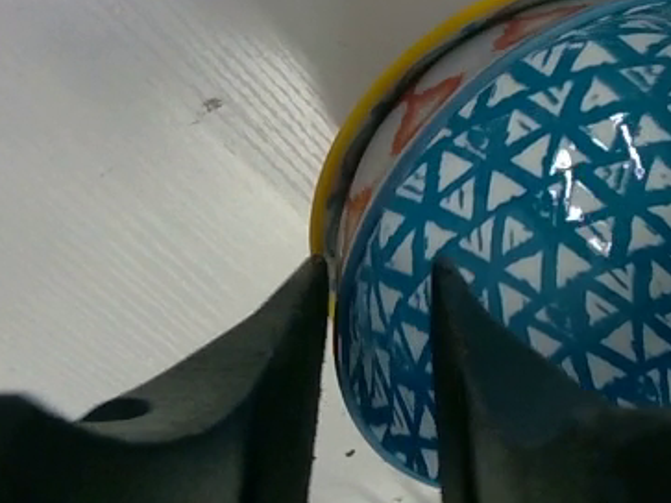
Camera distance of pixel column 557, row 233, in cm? The camera is 17.7 cm from pixel column 557, row 233.
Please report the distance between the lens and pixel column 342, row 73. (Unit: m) Its depth is about 0.187 m.
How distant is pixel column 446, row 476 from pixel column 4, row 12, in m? Best guess: 0.146 m.
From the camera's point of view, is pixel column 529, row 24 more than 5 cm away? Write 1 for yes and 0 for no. 1
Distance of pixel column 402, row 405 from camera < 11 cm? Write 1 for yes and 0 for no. 0
